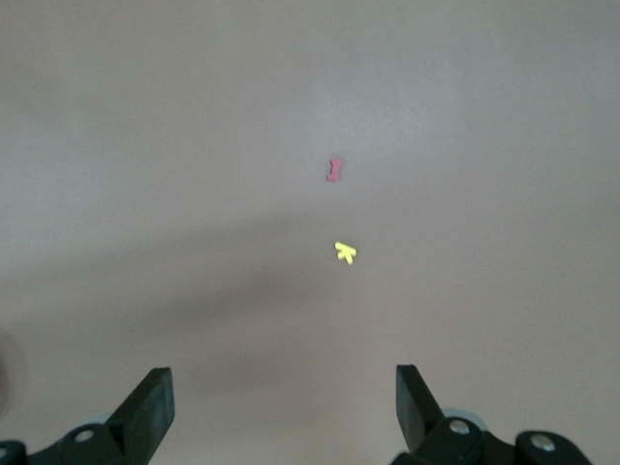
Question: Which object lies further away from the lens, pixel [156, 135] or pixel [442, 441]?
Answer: pixel [156, 135]

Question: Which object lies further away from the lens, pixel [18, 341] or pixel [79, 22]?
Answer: pixel [18, 341]

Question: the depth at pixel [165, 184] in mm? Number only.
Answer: 562

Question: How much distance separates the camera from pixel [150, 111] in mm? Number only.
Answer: 544

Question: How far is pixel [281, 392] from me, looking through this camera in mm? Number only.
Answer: 616

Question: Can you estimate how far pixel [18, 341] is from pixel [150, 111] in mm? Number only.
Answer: 431

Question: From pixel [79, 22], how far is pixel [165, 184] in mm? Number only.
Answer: 249

